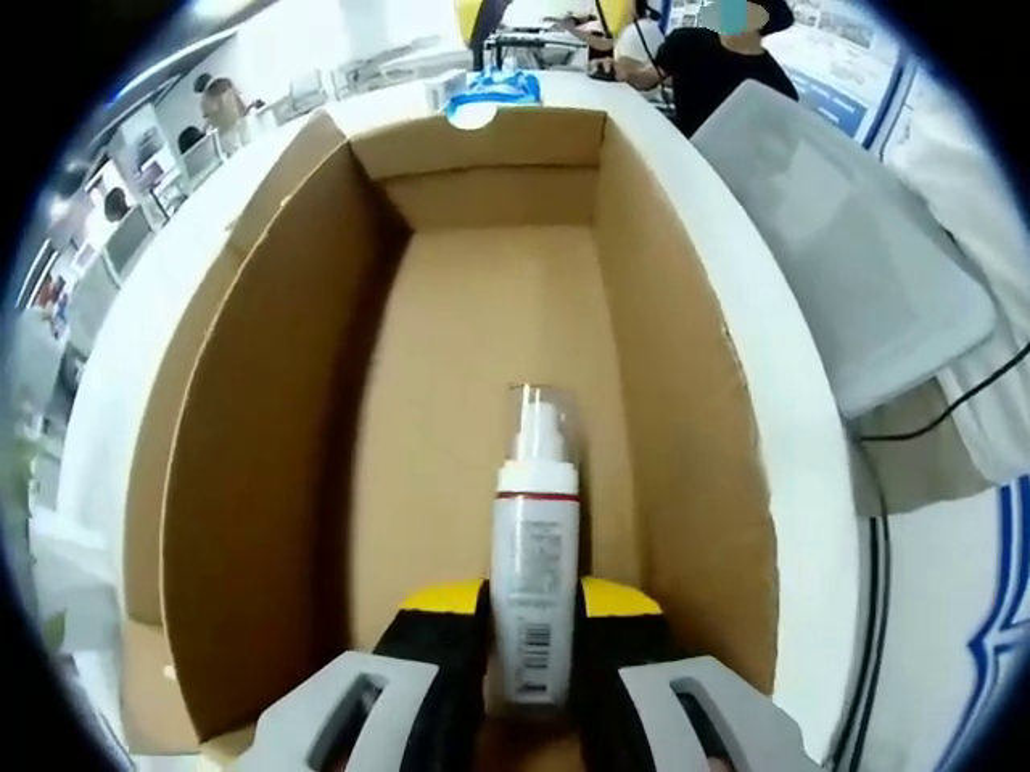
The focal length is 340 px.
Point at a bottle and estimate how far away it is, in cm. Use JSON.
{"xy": [535, 562], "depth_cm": 9.4}
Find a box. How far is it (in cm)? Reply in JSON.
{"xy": [444, 266], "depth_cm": 18.9}
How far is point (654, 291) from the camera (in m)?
0.12
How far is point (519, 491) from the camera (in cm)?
10.4
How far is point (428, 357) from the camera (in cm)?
16.6
